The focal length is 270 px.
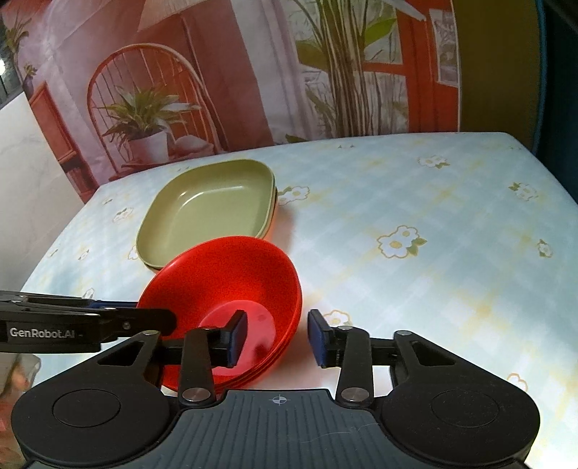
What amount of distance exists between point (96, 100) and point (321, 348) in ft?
2.618

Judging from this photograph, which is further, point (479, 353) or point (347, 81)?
point (347, 81)

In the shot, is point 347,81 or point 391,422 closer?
point 391,422

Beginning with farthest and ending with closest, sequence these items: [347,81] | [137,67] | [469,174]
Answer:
[137,67] > [347,81] > [469,174]

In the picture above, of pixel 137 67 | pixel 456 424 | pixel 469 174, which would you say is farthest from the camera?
pixel 137 67

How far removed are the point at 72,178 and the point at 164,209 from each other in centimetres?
82.1

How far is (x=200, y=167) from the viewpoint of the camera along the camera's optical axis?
1.016 ft

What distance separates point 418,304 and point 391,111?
390 millimetres

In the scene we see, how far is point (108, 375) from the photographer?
0.180 feet

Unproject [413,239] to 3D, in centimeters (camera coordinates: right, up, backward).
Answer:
(12.6, 1.2, -22.6)

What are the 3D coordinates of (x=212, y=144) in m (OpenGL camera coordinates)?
(-0.149, 0.253, -0.585)

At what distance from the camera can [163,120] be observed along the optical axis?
550 millimetres

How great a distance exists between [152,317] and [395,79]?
0.495 meters

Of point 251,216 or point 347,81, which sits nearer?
point 251,216

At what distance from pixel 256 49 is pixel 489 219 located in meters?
0.465

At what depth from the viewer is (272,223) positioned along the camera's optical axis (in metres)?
0.248

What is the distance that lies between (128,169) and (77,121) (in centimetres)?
25.4

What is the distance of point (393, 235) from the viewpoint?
23.5cm

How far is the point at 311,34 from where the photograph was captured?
13.89 inches

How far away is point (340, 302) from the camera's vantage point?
0.203 meters

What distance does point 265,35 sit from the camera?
37.2 centimetres

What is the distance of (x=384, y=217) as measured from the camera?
255mm

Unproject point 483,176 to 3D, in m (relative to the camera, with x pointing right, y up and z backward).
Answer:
(0.265, 0.097, -0.261)
